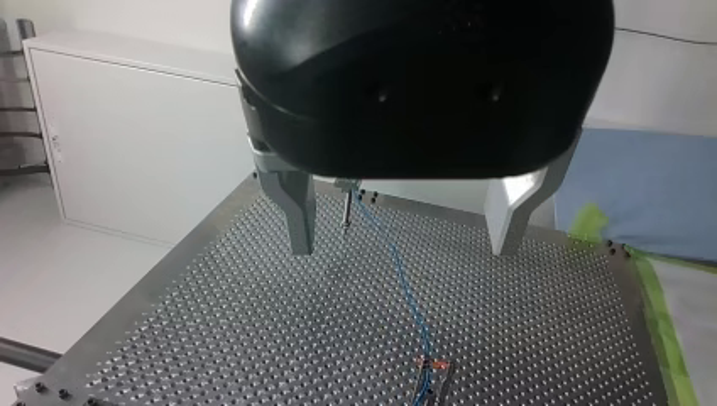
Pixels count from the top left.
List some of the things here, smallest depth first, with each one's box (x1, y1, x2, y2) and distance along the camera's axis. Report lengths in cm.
metal rod: [0, 338, 61, 374]; 67.8 cm
blue cable: [353, 191, 431, 406]; 93.6 cm
green tape: [568, 203, 717, 406]; 107.4 cm
blue foam pad: [556, 130, 717, 261]; 120.8 cm
white cabinet: [25, 32, 254, 245]; 177.1 cm
metal rack: [0, 19, 49, 176]; 193.2 cm
metal rod: [0, 164, 49, 176]; 218.8 cm

